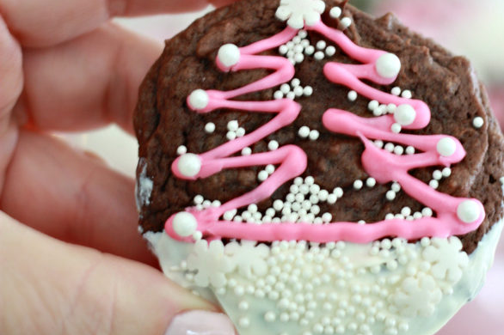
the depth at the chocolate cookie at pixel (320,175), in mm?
201 mm.
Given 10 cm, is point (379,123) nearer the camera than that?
Nope.
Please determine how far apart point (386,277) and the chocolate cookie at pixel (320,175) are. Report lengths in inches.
Somewhere around 0.8 in.
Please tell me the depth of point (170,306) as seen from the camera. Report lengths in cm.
Somewhere near 19.5 cm.
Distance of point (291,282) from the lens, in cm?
It's 19.8 cm away.
